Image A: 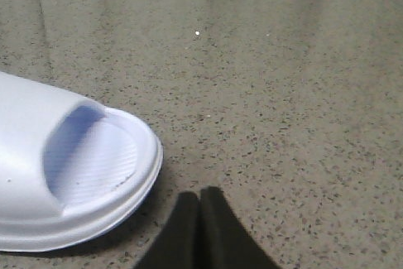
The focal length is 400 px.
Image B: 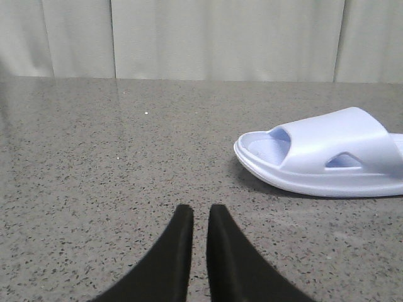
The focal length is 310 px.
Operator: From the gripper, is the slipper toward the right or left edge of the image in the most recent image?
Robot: right
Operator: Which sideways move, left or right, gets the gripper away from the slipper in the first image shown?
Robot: right
